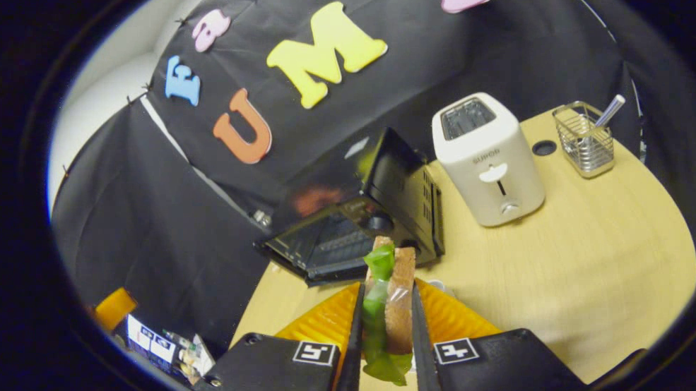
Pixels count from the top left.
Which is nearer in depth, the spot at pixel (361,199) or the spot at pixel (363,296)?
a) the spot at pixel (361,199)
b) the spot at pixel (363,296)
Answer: b)
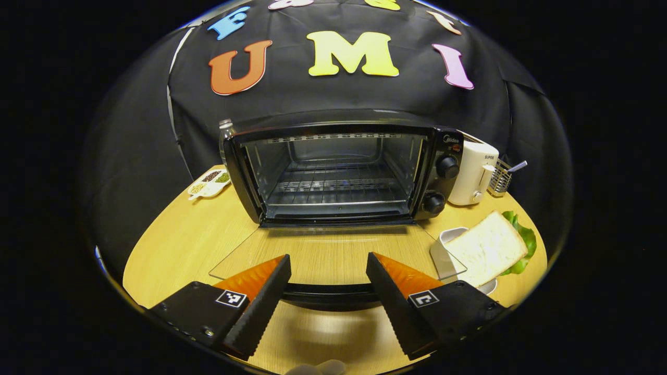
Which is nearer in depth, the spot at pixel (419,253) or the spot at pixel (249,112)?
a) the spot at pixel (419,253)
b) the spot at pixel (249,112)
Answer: a)
